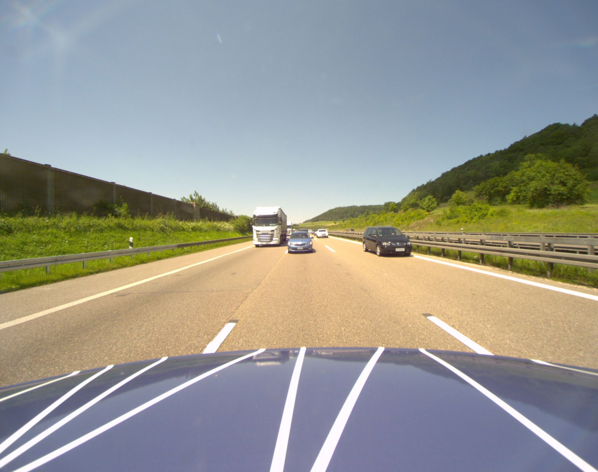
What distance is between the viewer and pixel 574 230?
23808 mm

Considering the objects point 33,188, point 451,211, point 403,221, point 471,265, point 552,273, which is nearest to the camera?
point 552,273

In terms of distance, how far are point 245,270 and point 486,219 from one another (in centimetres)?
4708

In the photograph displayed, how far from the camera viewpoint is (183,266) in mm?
11796

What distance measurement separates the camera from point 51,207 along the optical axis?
14.4m

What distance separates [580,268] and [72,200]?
976 inches

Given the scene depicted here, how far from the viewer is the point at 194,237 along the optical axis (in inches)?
1049

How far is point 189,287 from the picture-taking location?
23.4ft

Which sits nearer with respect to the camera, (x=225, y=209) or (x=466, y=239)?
(x=466, y=239)

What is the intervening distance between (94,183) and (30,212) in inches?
193

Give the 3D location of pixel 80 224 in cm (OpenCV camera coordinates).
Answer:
(-1344, -71, 1446)

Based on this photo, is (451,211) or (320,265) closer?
(320,265)

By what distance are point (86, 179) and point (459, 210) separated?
205 ft

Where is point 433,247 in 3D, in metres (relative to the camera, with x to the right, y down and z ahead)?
(7.22, 0.60, 12.27)

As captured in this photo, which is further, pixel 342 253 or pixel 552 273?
pixel 342 253

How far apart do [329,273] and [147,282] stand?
252 inches

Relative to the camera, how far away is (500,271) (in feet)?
27.8

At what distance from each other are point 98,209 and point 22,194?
4.84m

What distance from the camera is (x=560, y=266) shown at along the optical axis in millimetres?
6101

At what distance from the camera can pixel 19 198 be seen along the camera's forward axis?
12899 mm

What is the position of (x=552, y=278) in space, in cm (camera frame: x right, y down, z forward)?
(748, 126, 668)

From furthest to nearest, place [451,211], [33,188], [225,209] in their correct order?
[225,209], [451,211], [33,188]

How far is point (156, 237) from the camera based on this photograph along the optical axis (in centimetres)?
2019
